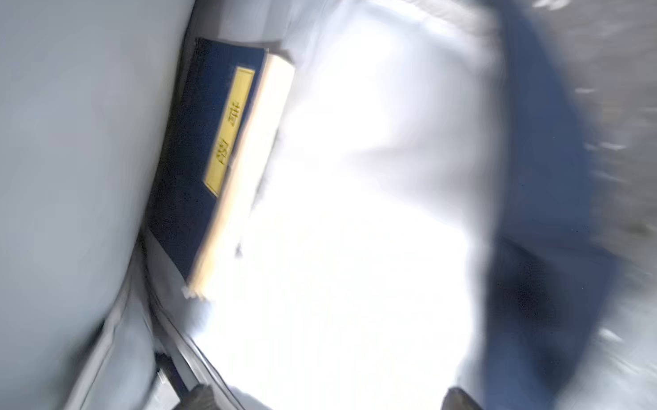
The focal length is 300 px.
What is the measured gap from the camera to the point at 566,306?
0.480ft

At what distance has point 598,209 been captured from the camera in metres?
0.144

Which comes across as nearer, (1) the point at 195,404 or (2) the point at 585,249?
(1) the point at 195,404

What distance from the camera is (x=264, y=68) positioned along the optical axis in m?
0.160

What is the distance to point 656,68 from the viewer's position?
138 millimetres

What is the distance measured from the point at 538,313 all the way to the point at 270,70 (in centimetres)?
18.4

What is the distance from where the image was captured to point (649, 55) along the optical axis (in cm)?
14.0

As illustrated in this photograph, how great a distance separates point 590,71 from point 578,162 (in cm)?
4.2

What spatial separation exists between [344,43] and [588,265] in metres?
0.158

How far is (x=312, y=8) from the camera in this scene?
16.4cm

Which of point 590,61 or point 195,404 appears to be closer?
point 195,404

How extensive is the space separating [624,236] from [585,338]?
0.049 metres

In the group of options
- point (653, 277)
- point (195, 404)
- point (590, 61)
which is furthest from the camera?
point (590, 61)

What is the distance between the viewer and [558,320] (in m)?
0.148

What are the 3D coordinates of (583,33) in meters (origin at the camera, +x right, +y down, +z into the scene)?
(0.128, -0.080, 0.155)

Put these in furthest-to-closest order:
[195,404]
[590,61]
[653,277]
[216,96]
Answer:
[216,96]
[590,61]
[653,277]
[195,404]

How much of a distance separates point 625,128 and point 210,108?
0.747 feet

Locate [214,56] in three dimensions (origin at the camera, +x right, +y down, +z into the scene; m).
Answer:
(-0.074, -0.090, 0.203)

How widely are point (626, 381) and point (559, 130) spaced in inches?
4.57

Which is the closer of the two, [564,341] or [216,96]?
[564,341]

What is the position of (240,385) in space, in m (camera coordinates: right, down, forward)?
(-0.064, 0.123, 0.208)

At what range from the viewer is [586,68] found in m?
0.153

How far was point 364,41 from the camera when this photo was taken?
15.0 centimetres
